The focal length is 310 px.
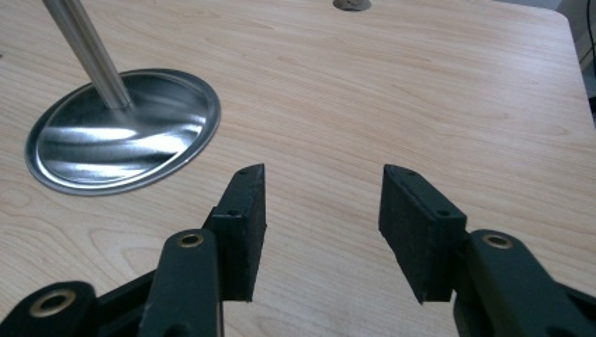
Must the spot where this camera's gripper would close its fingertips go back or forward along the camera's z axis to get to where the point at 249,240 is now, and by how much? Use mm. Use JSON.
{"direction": "back", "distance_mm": 36}

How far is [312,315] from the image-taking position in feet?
0.507

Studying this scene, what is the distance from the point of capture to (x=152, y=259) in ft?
0.570

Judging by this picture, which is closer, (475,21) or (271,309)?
(271,309)

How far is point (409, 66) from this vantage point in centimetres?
29.5

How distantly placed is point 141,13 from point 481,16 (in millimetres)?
413

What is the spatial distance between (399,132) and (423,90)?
0.204 feet

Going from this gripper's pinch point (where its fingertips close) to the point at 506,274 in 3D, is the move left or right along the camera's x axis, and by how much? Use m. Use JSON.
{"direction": "right", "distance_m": 0.030}

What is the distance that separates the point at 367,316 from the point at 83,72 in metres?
0.327

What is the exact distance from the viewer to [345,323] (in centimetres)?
15.2

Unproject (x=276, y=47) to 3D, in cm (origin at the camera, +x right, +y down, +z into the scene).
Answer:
(-2.1, -12.8, 31.9)

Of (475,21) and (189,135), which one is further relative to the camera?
(475,21)

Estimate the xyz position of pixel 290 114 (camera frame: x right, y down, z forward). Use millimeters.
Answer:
(-5, -45, 252)

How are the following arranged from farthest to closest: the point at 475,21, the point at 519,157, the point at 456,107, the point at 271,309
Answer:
the point at 475,21
the point at 456,107
the point at 519,157
the point at 271,309

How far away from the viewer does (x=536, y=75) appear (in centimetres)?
28.5

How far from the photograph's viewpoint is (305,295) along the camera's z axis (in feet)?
0.527

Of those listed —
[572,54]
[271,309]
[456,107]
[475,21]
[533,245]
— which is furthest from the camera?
[475,21]

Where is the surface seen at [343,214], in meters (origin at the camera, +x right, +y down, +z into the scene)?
(0.030, 0.028, 0.192)

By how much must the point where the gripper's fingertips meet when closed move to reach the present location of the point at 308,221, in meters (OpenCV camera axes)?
(-0.002, 0.024, 0.077)

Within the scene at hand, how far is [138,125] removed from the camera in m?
0.230

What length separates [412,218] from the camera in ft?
0.265

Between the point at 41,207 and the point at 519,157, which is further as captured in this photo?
the point at 519,157

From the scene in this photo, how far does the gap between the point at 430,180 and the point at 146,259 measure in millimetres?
186

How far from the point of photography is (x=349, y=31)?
34.0 cm

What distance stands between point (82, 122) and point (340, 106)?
20.4 centimetres

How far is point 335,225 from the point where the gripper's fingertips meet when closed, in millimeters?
80

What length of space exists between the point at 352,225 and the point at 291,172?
0.056 m
